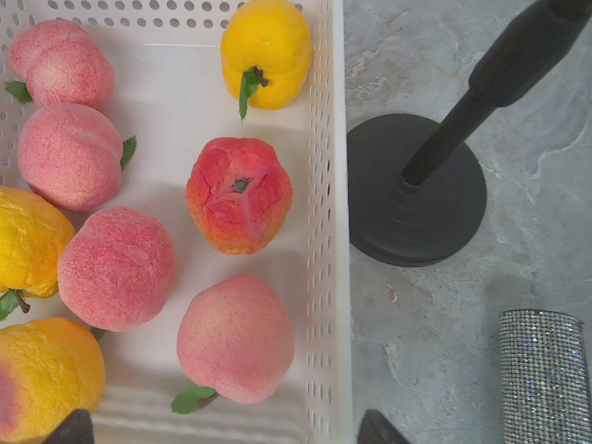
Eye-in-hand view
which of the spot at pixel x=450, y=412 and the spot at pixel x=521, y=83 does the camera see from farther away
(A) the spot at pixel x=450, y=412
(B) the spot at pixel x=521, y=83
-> A
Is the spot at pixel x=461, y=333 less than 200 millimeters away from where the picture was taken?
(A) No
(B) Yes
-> A
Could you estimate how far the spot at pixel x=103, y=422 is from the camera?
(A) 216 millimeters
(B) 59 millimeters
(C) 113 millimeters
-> A
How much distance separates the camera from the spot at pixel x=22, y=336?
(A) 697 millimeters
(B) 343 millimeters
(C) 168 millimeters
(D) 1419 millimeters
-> C
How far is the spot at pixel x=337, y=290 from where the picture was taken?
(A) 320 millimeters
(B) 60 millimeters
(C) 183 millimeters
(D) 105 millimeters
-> C
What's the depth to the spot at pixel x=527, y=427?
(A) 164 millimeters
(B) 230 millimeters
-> B
